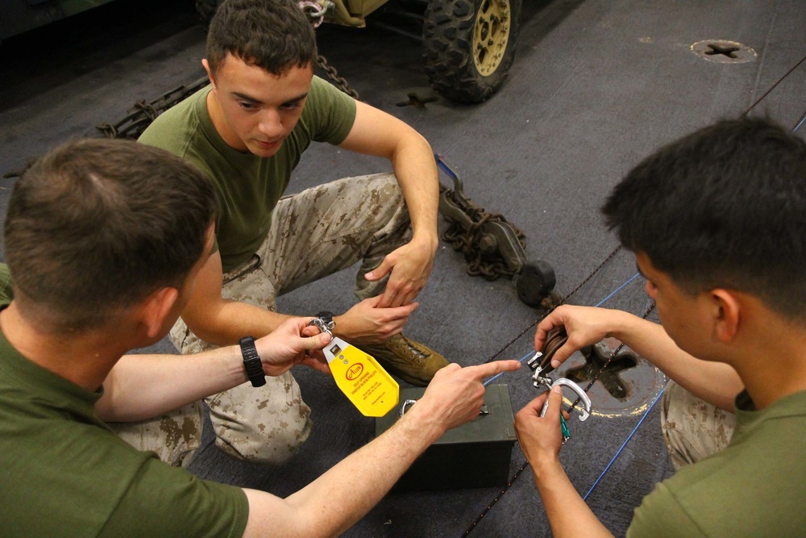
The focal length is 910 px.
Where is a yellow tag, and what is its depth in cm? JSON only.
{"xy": [362, 378], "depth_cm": 177.5}
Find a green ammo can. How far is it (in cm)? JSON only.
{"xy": [462, 446], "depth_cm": 184.2}
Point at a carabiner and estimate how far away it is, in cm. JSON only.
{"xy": [579, 393], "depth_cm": 169.8}
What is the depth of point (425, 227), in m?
2.050
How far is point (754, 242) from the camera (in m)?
1.316
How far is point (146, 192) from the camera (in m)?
1.356
